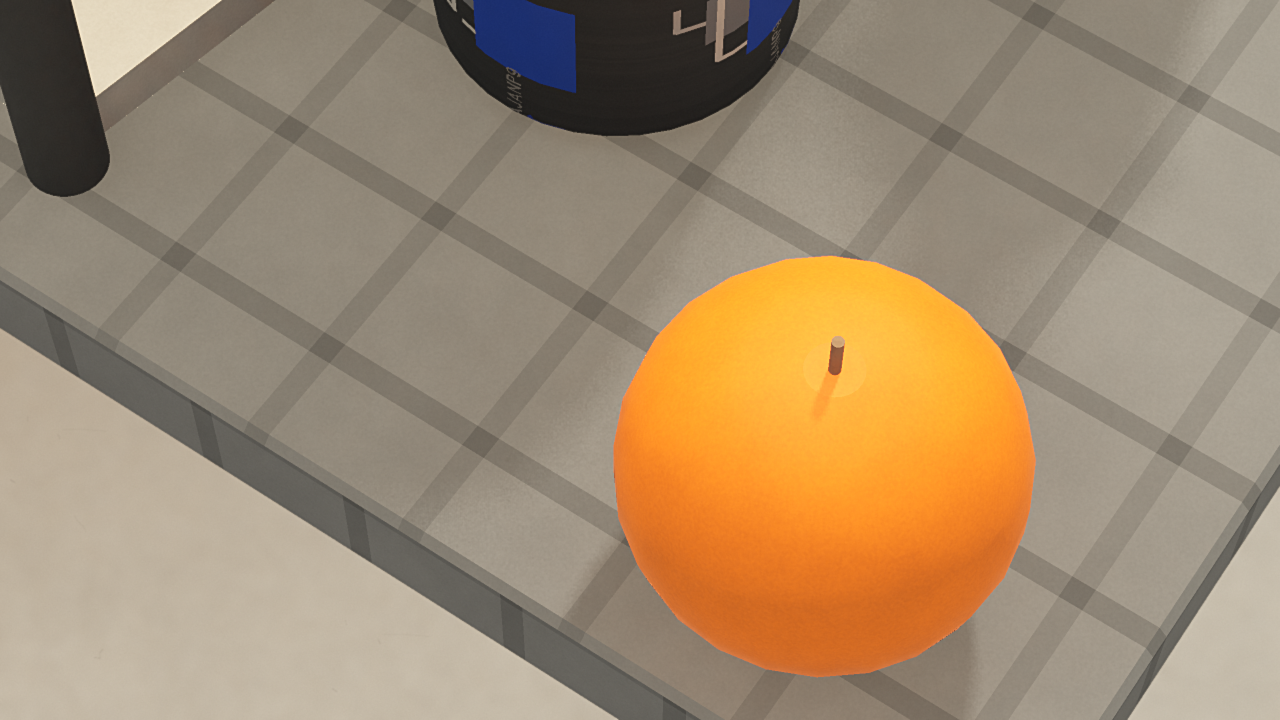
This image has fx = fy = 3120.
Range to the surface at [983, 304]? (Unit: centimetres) 67.2 centimetres
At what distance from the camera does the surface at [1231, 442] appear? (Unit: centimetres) 65.6 centimetres
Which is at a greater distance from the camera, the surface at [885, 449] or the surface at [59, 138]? the surface at [59, 138]
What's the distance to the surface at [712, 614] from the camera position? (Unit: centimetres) 58.8 centimetres
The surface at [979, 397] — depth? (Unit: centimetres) 58.4 centimetres
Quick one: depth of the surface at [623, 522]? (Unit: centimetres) 60.5 centimetres
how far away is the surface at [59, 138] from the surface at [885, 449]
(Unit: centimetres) 20.3 centimetres
